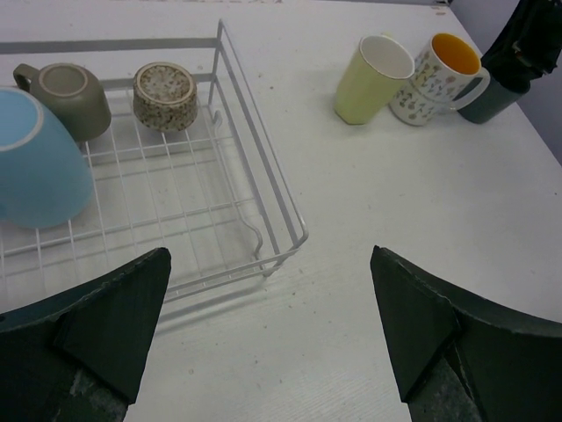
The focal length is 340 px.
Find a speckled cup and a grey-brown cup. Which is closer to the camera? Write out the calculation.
Speckled cup: pixel (164, 88), depth ≈ 36.3 cm
Grey-brown cup: pixel (68, 90), depth ≈ 31.3 cm
Comparison: 31.3 < 36.3
Closer to the camera: grey-brown cup
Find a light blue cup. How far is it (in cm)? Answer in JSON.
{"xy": [46, 178], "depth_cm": 26.1}
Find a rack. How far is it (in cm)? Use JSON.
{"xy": [202, 191], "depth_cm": 41.8}
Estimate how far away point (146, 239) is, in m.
0.38
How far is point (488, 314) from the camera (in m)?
0.07
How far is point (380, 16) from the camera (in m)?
0.69
